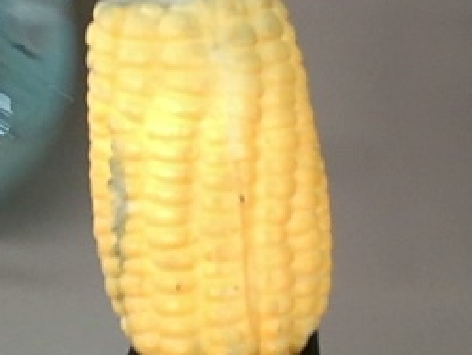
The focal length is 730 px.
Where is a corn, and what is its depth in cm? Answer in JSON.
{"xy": [210, 202], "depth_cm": 12.1}
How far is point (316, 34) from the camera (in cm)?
41.7
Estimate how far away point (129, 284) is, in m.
0.126
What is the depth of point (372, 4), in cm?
40.8
